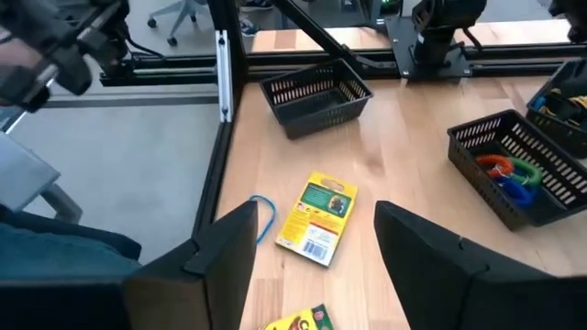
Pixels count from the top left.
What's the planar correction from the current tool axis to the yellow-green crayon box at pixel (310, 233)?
1.2 centimeters to the right and 15.6 centimeters down.

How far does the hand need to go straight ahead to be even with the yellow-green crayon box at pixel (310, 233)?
22.1 centimeters.

